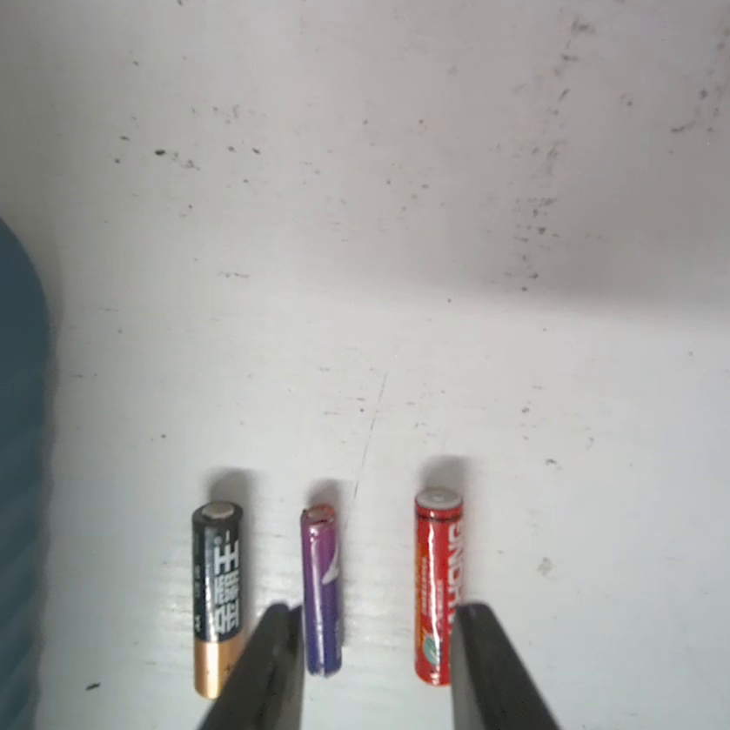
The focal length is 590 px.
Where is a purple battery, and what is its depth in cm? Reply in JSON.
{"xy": [318, 525], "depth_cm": 16.0}
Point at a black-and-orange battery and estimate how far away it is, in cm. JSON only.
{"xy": [219, 638], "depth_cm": 16.0}
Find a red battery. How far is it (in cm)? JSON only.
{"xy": [440, 558], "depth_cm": 15.6}
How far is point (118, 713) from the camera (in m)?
0.177
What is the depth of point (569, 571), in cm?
16.8
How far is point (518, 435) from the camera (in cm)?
16.5
